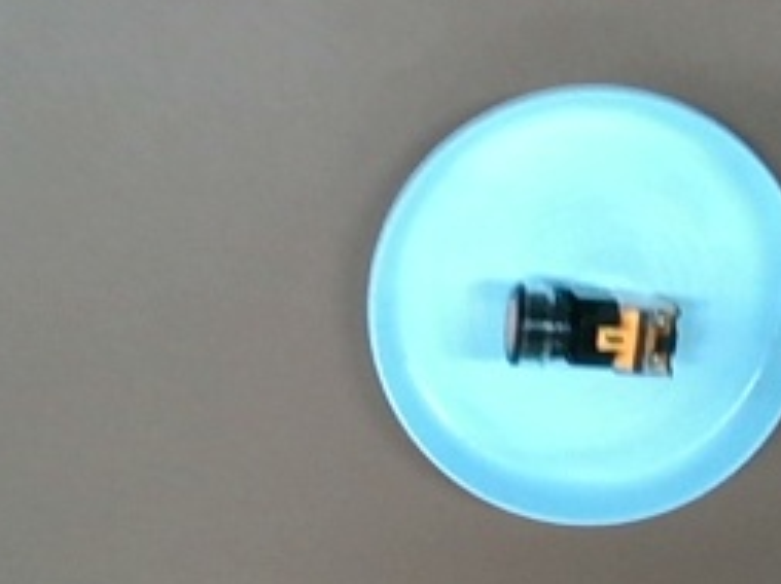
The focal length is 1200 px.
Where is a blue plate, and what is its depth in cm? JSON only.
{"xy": [446, 400], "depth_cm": 52.0}
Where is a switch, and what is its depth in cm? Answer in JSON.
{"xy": [591, 329], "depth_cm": 48.3}
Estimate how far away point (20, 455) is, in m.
0.53
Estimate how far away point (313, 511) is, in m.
0.54
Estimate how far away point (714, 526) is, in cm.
54.1
